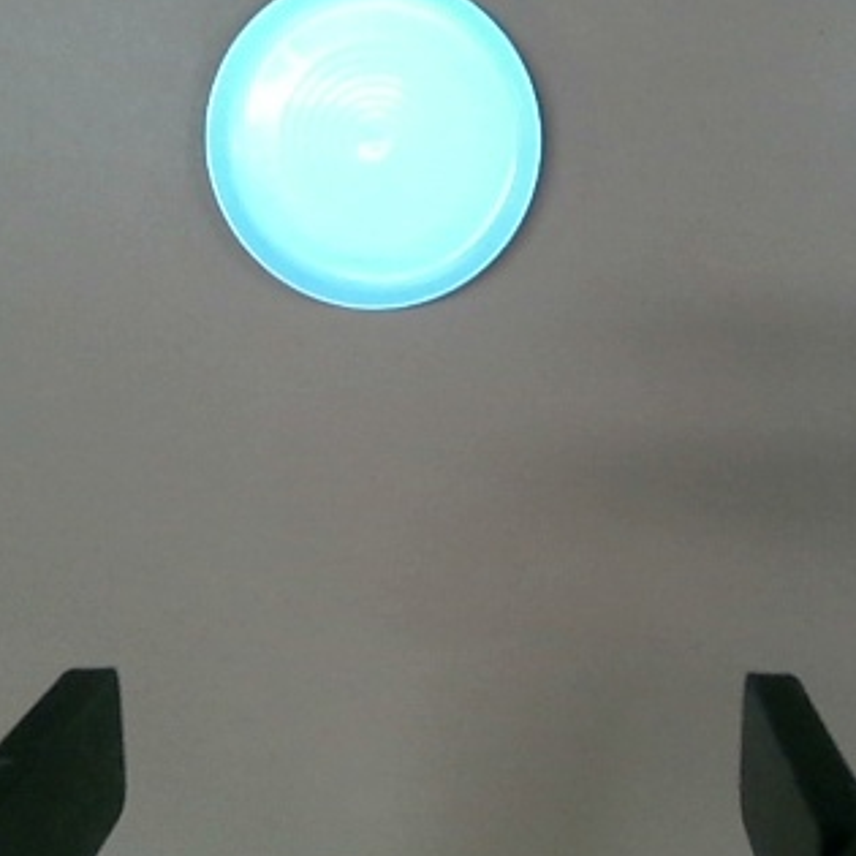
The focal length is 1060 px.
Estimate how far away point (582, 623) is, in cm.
64.4
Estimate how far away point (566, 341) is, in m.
0.62
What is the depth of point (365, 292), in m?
0.60
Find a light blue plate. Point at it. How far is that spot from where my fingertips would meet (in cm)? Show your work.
Where the fingertips would meet: pixel (431, 733), depth ≈ 16.4 cm
Light blue plate: pixel (370, 120), depth ≈ 59.3 cm
Ahead = object depth - fingertip depth = 59.3 - 16.4 = 42.9 cm
Right of the fingertips ≈ -6.1 cm
Down from the fingertips ≈ -18.3 cm
Total distance = √(ahead² + right² + down²) = √(42.9² + (-6.1)² + (-18.3)²) = 47.0 cm
